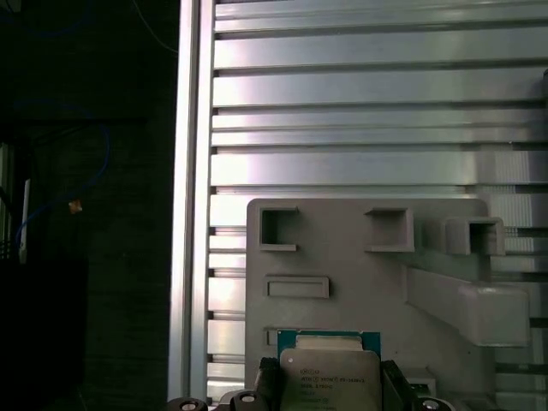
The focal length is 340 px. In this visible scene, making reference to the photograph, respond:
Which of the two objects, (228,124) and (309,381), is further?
(228,124)

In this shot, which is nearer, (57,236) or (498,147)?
(498,147)

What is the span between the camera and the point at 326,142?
0.32 meters

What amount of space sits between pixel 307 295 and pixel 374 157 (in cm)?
14.4

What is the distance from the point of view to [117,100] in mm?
1351

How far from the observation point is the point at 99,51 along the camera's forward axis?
4.489ft

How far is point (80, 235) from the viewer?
4.348 ft

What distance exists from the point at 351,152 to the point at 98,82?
138.1 centimetres

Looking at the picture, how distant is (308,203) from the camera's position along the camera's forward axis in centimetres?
31.4

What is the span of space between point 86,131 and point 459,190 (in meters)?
1.42

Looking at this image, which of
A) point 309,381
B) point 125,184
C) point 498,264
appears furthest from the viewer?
point 125,184

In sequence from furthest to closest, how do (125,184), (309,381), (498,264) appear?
(125,184)
(498,264)
(309,381)

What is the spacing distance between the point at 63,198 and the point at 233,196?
1286mm

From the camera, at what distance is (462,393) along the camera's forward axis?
0.988 feet

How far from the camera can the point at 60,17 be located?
1391mm

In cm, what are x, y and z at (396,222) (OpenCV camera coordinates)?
(11.2, 1.1, 30.9)

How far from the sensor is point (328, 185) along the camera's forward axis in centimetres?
32.1

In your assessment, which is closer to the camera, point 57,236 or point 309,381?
point 309,381

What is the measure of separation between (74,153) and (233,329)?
1320 mm

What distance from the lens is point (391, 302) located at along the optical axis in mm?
311

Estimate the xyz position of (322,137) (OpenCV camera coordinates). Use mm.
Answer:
(46, -70, 324)

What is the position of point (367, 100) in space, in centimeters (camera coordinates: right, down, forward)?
(8.9, -10.5, 32.3)

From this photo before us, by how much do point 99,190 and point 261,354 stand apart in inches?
49.02
